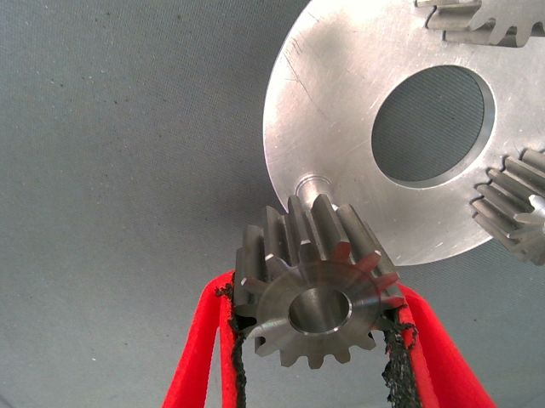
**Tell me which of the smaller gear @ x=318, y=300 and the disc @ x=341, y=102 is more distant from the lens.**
the disc

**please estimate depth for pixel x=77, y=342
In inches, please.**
about 7.7 in

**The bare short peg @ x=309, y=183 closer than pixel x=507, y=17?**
no

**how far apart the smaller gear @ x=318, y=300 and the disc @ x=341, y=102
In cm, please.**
about 8.2 cm

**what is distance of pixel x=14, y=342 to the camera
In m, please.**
about 0.193 m

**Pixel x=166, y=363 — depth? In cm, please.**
about 21.1 cm

